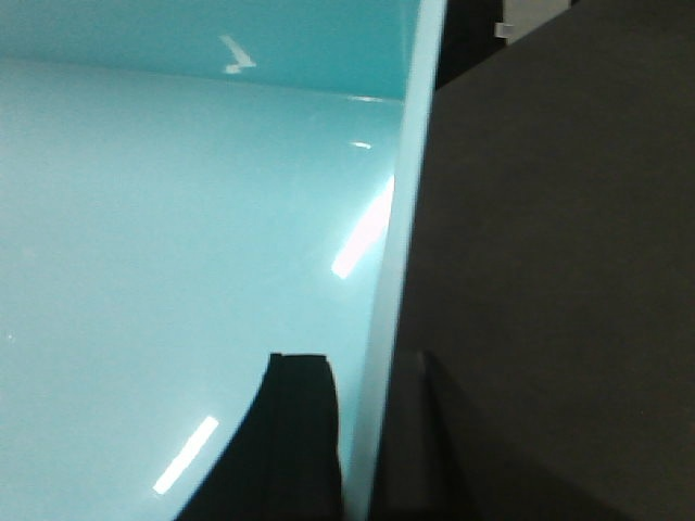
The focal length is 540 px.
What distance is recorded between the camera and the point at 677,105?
2.127 ft

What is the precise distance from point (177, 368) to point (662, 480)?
36.2 cm

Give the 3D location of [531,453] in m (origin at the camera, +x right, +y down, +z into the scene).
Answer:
(0.137, 0.156, 0.403)

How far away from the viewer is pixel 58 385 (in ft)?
0.636

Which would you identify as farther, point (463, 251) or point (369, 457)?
point (463, 251)

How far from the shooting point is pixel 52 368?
196 mm

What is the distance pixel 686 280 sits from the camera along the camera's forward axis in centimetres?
47.6

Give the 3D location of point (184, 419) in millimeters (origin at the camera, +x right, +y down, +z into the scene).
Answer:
(-55, 60, 184)

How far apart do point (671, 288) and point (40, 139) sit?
1.598ft

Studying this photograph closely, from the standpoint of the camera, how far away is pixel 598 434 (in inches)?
15.97

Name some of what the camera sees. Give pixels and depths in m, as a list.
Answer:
- dark grey woven belt [543, 271]: 0.514 m

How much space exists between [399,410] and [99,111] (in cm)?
18.7

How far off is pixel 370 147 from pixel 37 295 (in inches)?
5.42

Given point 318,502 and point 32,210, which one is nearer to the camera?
point 318,502

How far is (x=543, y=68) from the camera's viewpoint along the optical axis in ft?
2.478

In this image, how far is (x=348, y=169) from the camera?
207 millimetres

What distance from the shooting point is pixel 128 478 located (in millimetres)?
179
